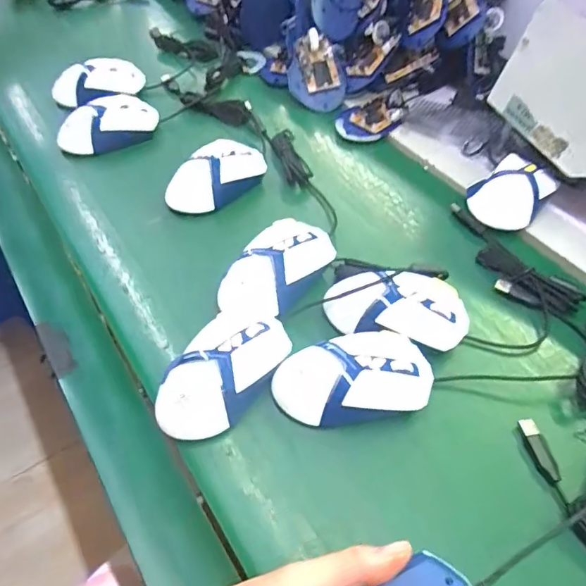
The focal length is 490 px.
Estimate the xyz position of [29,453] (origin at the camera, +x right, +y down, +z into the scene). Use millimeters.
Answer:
(-623, 379, 1165)

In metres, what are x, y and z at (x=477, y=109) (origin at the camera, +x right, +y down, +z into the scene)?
(0.265, -0.263, 0.708)

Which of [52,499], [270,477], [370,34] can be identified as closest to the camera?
[270,477]

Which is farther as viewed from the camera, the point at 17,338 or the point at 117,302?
the point at 17,338

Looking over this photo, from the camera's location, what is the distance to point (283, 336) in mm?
430

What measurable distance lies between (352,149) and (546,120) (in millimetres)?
224

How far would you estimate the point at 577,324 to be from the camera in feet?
1.504

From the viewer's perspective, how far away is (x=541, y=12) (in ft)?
1.641

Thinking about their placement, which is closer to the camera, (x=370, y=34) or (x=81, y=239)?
(x=81, y=239)

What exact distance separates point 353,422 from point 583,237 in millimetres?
356

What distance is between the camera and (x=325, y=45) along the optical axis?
2.349ft

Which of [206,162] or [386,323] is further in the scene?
[206,162]

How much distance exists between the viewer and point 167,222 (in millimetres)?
555

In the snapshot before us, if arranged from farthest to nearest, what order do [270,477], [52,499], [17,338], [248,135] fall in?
[17,338] → [52,499] → [248,135] → [270,477]

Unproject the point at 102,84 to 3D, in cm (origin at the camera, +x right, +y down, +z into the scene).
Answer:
(-28.1, -30.7, 72.8)

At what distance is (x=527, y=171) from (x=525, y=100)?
0.078 m

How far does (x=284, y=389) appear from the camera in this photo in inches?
15.41

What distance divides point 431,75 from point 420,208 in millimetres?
294

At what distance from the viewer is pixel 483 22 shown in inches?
27.84

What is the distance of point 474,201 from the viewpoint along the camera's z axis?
0.558m

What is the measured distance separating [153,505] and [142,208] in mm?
325

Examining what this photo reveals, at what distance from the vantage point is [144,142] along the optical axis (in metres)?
0.647

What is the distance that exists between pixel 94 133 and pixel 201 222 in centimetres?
20.5
